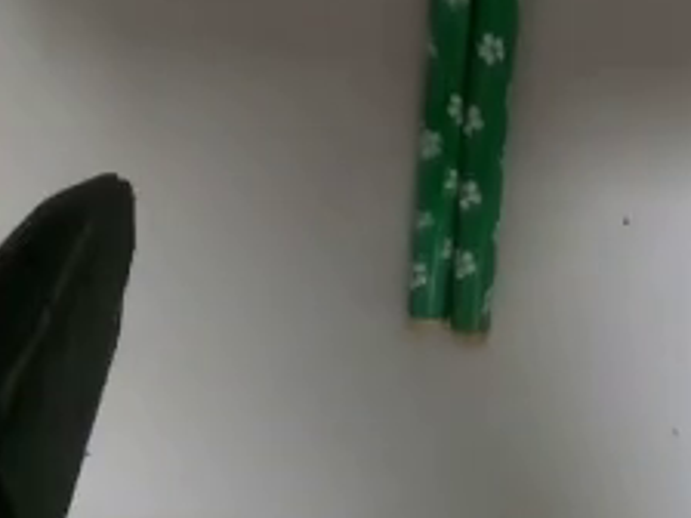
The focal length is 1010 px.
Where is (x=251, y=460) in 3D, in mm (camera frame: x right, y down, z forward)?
(-17, 39, 196)

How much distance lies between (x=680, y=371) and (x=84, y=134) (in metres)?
0.11

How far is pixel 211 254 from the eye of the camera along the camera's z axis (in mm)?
181

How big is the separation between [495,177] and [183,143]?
0.175 ft

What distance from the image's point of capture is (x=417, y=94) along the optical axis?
167 millimetres

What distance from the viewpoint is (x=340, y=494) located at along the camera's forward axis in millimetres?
196

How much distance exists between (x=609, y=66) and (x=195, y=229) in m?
0.08

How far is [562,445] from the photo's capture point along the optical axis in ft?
0.61

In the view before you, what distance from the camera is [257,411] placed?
0.19m

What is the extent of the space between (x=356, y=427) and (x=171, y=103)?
0.07 m

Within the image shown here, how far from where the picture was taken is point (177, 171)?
17.6 cm

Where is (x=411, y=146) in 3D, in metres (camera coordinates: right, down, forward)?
(0.012, -0.019, 0.170)

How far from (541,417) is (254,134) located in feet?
0.24

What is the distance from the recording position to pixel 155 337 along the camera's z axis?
188 mm

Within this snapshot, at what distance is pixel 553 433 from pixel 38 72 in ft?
0.36

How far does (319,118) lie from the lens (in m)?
0.17

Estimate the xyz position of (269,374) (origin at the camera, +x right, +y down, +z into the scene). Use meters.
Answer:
(-0.013, 0.021, 0.189)

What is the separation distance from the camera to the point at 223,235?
180mm
